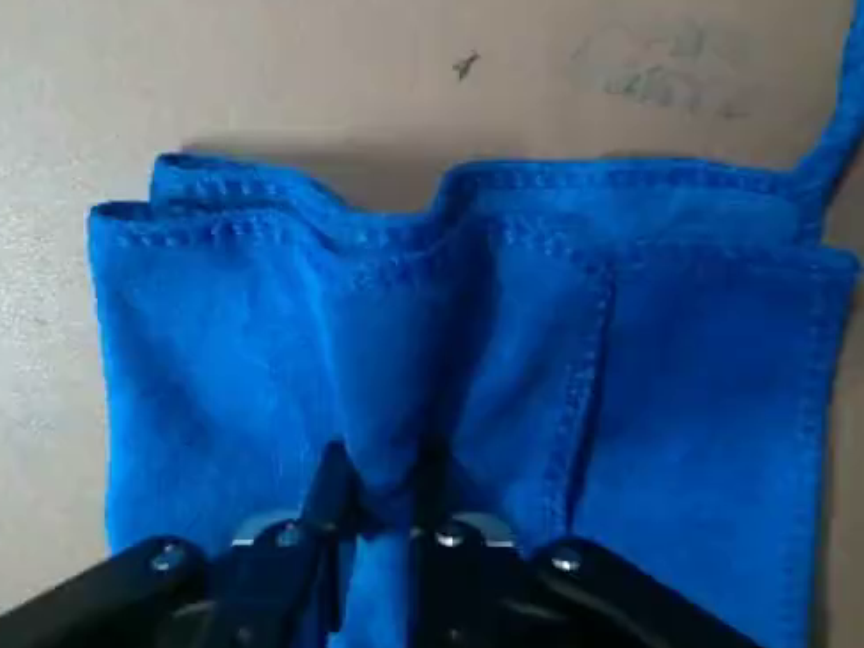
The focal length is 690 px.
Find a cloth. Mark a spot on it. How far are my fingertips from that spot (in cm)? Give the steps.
Where the fingertips would meet: at (388, 478), depth: about 15.6 cm
Cloth: at (614, 331), depth: about 14.1 cm
Forward = object depth - fingertip depth = 14.1 - 15.6 = -1.5 cm
Right of the fingertips: about 4.7 cm
Down from the fingertips: about -3.5 cm
Total distance = sqrt(forward^2 + right^2 + down^2) = sqrt((-1.5)^2 + 4.7^2 + (-3.5)^2) = 6.0 cm
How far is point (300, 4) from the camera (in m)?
0.134
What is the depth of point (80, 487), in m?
0.163
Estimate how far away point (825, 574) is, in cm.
16.9
